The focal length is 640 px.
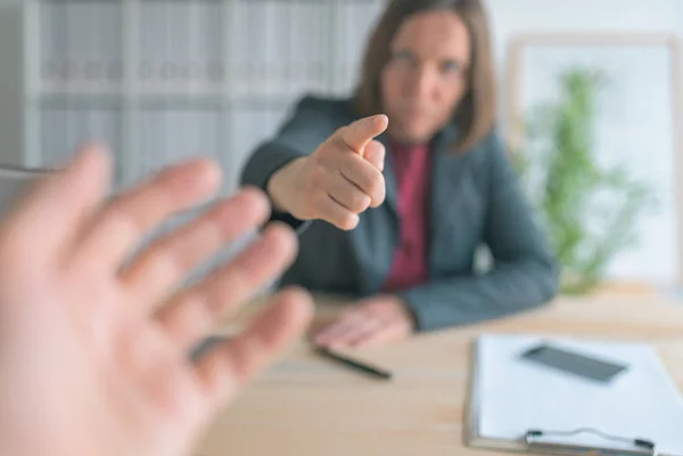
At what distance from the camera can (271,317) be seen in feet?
1.19

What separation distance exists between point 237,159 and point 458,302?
148 centimetres

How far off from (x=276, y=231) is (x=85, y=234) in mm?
103

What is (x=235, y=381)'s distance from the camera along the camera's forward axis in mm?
358

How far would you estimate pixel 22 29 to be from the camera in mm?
2260

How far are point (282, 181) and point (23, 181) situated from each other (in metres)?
0.37

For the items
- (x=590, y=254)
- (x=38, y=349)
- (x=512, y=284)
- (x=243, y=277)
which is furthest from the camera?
(x=590, y=254)

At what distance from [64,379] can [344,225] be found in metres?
0.35

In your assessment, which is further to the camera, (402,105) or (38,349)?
(402,105)

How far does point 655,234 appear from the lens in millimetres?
2416

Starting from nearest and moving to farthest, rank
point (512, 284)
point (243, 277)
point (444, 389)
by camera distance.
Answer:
point (243, 277) < point (444, 389) < point (512, 284)

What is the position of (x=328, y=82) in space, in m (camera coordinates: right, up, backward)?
(-0.05, 0.52, -2.30)

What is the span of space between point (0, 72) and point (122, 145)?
525 mm

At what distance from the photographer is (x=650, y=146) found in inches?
94.8

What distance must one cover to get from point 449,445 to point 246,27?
1966 millimetres

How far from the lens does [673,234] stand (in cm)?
241

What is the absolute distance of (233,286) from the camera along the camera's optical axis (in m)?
0.36

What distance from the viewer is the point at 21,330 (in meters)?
0.29

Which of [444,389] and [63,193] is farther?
[444,389]

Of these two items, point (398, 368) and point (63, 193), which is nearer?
point (63, 193)

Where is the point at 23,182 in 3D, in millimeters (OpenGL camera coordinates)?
(-207, 29, -419)

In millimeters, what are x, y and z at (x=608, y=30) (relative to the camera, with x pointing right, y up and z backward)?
(1003, 742, -2418)

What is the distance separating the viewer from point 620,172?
2.25 metres
